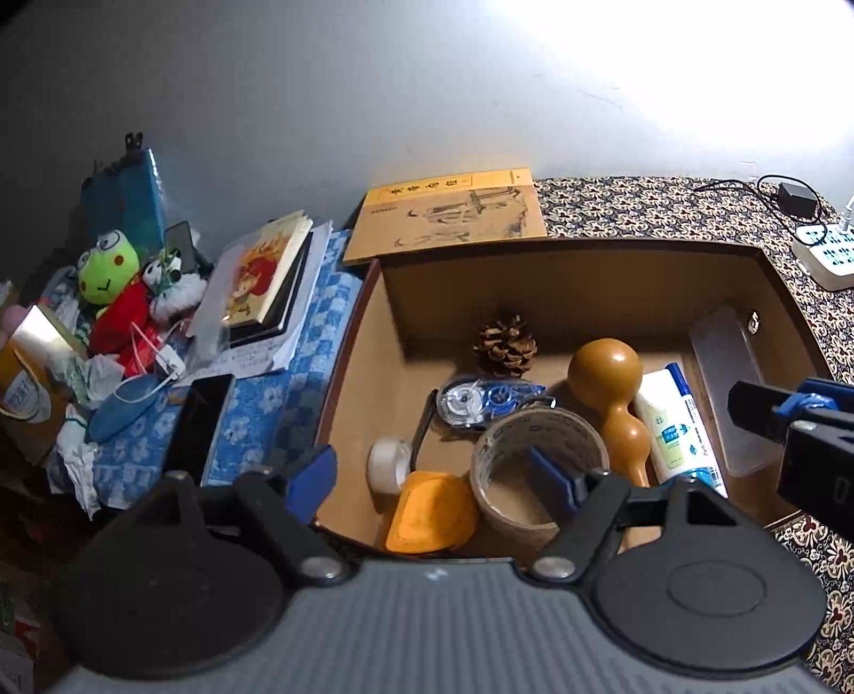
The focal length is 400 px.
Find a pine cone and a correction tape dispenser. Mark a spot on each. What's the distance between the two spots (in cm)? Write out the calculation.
Pine cone: pixel (504, 346), depth ≈ 31.4 cm
Correction tape dispenser: pixel (483, 400), depth ≈ 31.1 cm
Offset across the image ≈ 4.6 cm
Depth offset = 31.4 − 31.1 = 0.3 cm
Distance = √(offset across the image² + depth offset²) = √(4.6² + 0.3²) = 4.6 cm
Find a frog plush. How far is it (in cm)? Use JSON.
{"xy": [107, 268], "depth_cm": 46.6}
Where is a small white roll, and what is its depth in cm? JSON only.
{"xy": [389, 464], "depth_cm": 26.4}
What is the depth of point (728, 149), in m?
0.444
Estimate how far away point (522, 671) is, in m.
0.037
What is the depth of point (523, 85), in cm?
44.1
